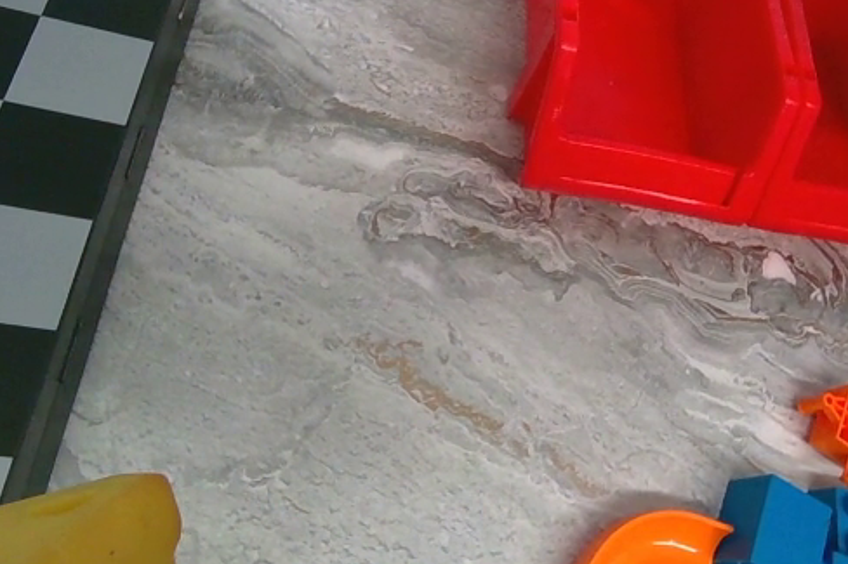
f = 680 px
> Distance between end-effector fingertips and the blue brick at (841, 500) (centimeters)? Digits only.
27.4
> In this picture, how far from the camera is the blue lego at (772, 552) (centimeters)? Digits only.
27.5
> Which vertical way does the arm shift, in its camera's picture, to aim straight at the curved orange arch?
down
